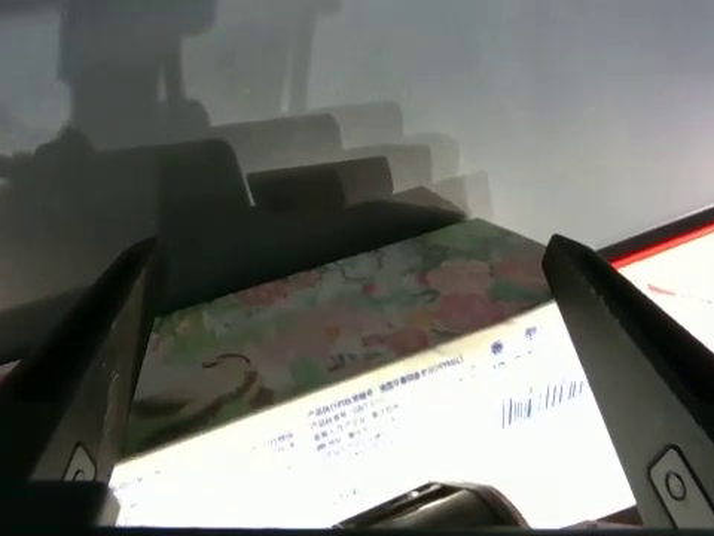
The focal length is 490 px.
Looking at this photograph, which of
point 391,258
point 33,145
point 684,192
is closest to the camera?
point 33,145

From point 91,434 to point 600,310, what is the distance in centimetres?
10.2

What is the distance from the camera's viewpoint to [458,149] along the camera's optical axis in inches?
6.92

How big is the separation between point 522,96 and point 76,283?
16.6cm

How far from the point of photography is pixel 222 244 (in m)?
0.154

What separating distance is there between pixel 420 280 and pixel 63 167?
110mm

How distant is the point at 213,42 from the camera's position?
0.455 ft

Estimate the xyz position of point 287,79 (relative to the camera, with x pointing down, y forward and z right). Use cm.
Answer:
(-5.8, 14.9, -2.2)

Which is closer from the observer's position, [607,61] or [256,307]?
[256,307]

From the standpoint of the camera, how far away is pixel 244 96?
0.145m

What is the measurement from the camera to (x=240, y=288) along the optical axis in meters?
0.162

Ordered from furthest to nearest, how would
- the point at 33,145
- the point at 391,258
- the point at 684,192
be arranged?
the point at 684,192
the point at 391,258
the point at 33,145

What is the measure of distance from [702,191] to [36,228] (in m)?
0.265

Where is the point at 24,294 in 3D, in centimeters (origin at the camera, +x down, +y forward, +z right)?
(0.8, 13.6, -9.9)

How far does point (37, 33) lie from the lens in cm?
12.2

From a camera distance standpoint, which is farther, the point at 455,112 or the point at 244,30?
the point at 455,112

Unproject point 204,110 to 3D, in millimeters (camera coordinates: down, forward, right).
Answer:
(-47, 141, -46)

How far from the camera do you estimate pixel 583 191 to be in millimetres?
201

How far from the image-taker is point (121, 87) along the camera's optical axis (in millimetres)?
131

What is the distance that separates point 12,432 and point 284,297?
0.095 m

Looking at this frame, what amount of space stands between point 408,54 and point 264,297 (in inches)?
3.67

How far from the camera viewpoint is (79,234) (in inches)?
5.40
